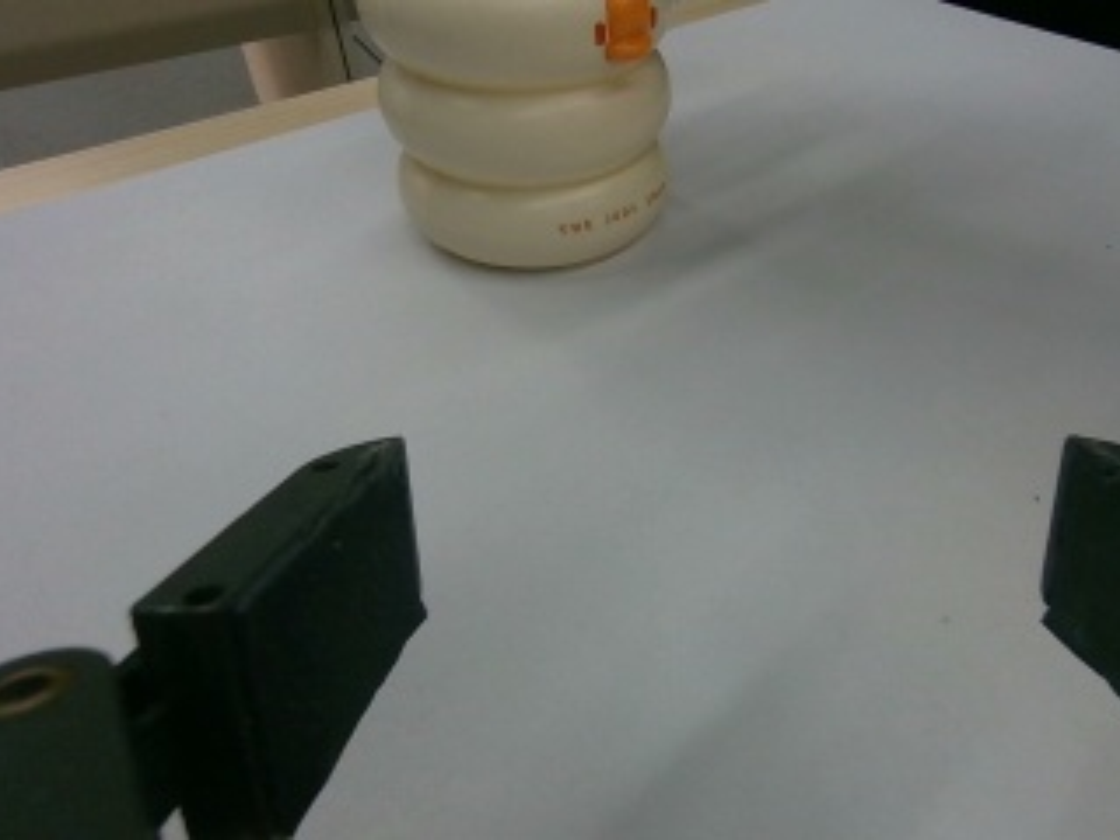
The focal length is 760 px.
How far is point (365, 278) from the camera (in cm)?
27.8
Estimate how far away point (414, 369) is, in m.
0.244
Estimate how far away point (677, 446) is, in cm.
22.4
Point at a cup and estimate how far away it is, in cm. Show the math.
Pixel: (530, 159)
Endpoints: (393, 134), (659, 134)
Size in the image = 659 - 393 = 266 px
Actual size ≈ 8.9 cm
Depth = focal length · actual size / size in the image = 760 · 8.9 / 266 = 25.4 cm
